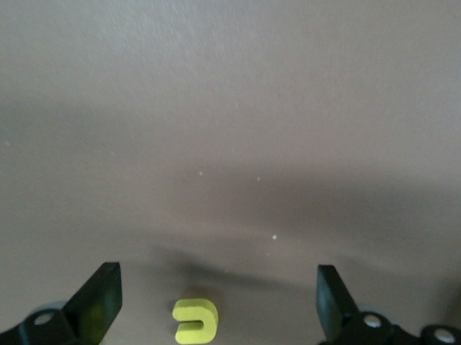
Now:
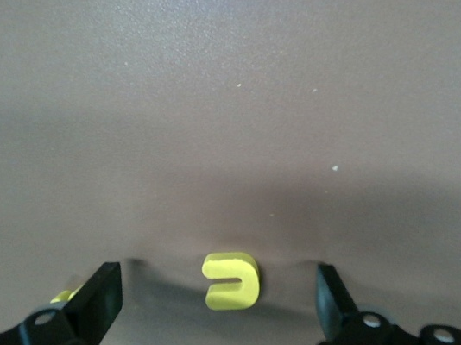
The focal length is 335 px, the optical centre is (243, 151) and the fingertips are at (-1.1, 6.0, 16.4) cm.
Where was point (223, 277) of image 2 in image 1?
[188, 319]
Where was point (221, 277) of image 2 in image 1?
[187, 319]
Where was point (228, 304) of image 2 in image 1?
[193, 340]
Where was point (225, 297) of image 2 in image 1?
[190, 334]
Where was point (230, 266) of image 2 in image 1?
[193, 312]
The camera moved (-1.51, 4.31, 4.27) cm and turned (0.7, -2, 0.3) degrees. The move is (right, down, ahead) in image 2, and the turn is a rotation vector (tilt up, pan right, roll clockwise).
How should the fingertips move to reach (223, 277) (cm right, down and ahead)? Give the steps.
Same point in image 1: (188, 319)
Lens distortion: small
Corrected for the turn = (188, 319) rotated by (-0.7, 2, -0.3) degrees = (201, 324)
Parallax in y = 324 − 277 = 47 px
Pixels from centre = 324 − 151 = 173 px
Depth = (focal length × move down − pixels from centre × move ahead) / parallax = (335 × 4.31 − 173 × 4.27) / 47 = (1443.85 − 738.71) / 47 = 705.14 / 47 = 15.0 cm
Right of the camera = (x − centre x) × depth / focal length = (223 − 243) × 15.0 / 335 = -0.9 cm
Down from the camera = (y − centre y) × depth / focal length = (277 − 151) × 15.0 / 335 = 5.6 cm
From the fingertips = (right, down, depth) − fingertips = (-0.9, 5.6, 15.0) − (-1.1, 6.0, 16.4) = (0.2, -0.4, -1.4) cm
If I closed now, would that point be between the fingertips? yes
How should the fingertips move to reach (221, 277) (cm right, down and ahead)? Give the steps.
Same point in image 1: (187, 319)
Lens distortion: small
Corrected for the turn = (187, 319) rotated by (-0.7, 2, -0.3) degrees = (200, 324)
Parallax in y = 324 − 277 = 47 px
Pixels from centre = 324 − 151 = 173 px
Depth = (focal length × move down − pixels from centre × move ahead) / parallax = (335 × 4.31 − 173 × 4.27) / 47 = (1443.85 − 738.71) / 47 = 705.14 / 47 = 15.0 cm
Right of the camera = (x − centre x) × depth / focal length = (221 − 243) × 15.0 / 335 = -1.0 cm
Down from the camera = (y − centre y) × depth / focal length = (277 − 151) × 15.0 / 335 = 5.6 cm
From the fingertips = (right, down, depth) − fingertips = (-1.0, 5.6, 15.0) − (-1.1, 6.0, 16.4) = (0.1, -0.4, -1.4) cm
If I closed now, would that point be between the fingertips? yes
